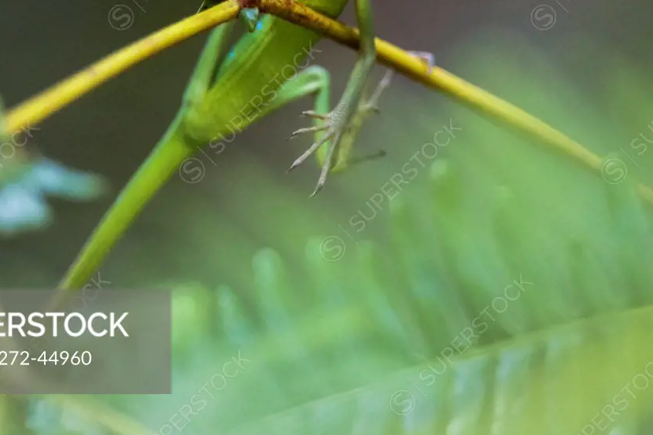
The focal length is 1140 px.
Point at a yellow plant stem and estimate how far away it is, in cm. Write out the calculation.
Location: (116, 65)
Edge pixels: (5, 123), (237, 1)
Apparent size = sqrt((237 - 5)**2 + (123 - 1)**2) = 262 px
Physical size ~ 4.0 cm
Distance from the camera = focal length * physical size / apparent size = 1140 * 4.0 / 262 = 17.4 cm
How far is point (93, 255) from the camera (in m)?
0.252
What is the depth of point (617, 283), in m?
0.199
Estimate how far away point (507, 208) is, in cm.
20.9
